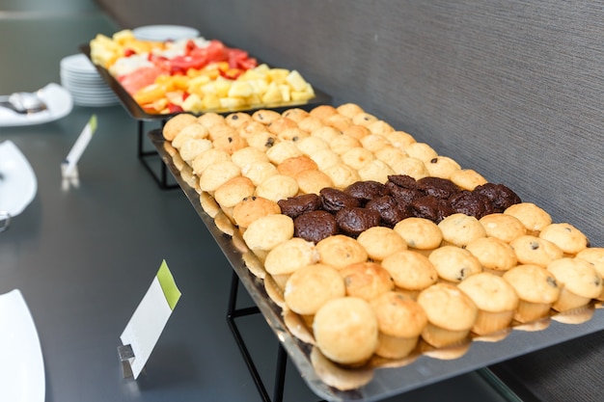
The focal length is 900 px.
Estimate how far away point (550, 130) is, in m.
0.98
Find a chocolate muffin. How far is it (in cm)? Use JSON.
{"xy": [498, 196], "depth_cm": 98.9}
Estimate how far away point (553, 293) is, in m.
0.86
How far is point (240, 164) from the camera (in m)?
1.05
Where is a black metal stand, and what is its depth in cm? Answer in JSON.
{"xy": [152, 154], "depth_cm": 139.4}
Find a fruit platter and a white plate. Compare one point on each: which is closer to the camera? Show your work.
Fruit platter: at (192, 76), depth ≈ 141.6 cm
White plate: at (165, 33), depth ≈ 172.6 cm
Comparison: 141.6 < 172.6
Answer: fruit platter
